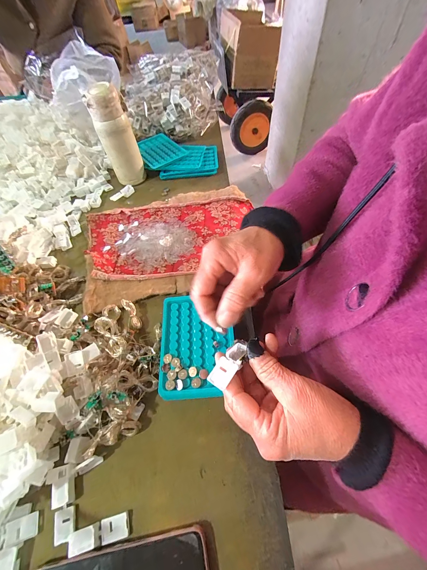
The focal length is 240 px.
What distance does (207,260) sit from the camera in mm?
235

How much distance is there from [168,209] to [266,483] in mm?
447

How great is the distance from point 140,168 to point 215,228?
0.24 metres

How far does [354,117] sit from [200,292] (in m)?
0.28

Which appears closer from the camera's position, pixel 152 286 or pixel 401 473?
pixel 401 473

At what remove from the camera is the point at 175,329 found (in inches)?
12.67

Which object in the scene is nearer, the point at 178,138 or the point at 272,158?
the point at 178,138

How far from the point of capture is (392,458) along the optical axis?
17.5cm

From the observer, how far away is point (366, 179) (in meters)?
0.23

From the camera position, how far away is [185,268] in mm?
395

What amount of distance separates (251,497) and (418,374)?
20.4 centimetres

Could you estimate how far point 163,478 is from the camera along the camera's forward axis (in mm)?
255

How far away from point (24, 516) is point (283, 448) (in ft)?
0.92

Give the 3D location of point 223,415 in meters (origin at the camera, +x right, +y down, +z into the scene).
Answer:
(0.012, 0.157, 0.286)

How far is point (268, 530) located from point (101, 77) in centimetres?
92.7

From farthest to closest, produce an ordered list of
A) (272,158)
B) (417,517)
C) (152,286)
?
(272,158)
(152,286)
(417,517)

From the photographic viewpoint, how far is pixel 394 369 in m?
0.18

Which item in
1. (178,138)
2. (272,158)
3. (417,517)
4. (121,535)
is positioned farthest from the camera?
(272,158)

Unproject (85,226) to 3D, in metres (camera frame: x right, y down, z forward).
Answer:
(-0.256, -0.118, 0.473)

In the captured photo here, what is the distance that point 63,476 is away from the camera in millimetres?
255

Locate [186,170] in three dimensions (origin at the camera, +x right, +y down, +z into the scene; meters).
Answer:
(-0.061, -0.256, 0.530)

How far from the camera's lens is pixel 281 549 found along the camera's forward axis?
0.22 metres

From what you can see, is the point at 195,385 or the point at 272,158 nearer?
the point at 195,385
